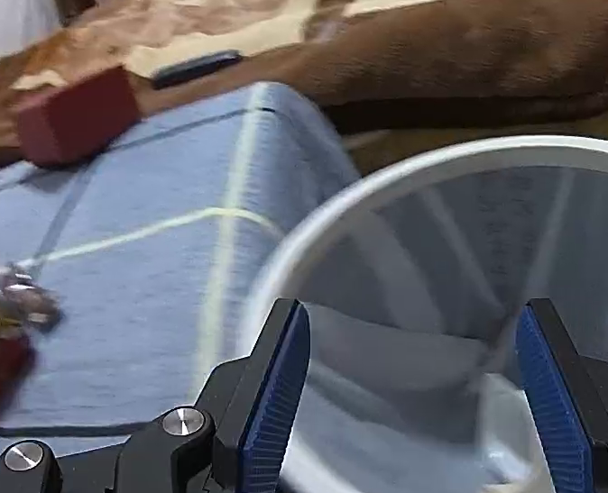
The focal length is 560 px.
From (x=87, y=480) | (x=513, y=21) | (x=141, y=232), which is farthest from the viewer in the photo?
(x=513, y=21)

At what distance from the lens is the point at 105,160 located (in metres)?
0.48

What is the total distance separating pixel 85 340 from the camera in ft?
0.95

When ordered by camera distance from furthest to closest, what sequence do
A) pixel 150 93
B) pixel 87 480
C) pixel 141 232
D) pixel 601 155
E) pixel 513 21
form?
pixel 150 93, pixel 513 21, pixel 141 232, pixel 601 155, pixel 87 480

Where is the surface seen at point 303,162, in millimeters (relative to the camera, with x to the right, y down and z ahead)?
(-1, -69, 458)

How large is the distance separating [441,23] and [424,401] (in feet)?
1.57

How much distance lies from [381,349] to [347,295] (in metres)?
0.04

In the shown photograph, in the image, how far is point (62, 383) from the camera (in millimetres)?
269

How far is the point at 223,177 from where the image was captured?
0.38 metres

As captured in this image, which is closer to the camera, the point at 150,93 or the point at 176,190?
the point at 176,190

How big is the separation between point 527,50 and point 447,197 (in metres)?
0.39

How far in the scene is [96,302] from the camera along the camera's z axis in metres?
0.32

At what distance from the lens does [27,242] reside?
409 millimetres

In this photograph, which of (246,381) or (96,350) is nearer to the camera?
(246,381)

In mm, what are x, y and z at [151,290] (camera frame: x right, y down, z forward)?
(-87, 26, 307)

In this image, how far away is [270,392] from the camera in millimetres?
94

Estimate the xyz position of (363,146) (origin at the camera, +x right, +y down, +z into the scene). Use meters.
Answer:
(0.070, -0.121, 0.663)

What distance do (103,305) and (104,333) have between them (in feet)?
0.08

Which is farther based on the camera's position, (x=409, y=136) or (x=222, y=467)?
(x=409, y=136)

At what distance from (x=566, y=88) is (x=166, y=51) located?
2.188 feet

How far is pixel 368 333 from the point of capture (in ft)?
1.06

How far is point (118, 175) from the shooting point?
0.45m

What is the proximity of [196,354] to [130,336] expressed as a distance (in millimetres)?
48
